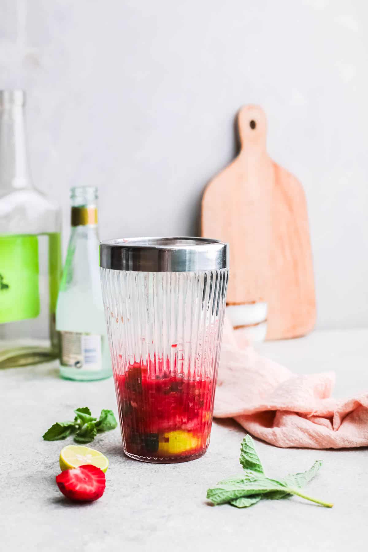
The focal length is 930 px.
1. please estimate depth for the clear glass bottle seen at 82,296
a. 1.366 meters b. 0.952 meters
b.
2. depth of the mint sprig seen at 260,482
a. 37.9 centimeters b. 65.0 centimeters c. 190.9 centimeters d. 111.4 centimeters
b.
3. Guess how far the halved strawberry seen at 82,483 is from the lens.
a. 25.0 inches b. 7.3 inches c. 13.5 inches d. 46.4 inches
a.
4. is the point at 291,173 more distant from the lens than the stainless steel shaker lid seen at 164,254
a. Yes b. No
a.
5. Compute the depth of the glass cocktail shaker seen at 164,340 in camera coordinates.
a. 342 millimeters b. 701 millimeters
b.
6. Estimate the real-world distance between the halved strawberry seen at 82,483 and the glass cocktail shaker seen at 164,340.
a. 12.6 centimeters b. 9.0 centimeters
a.
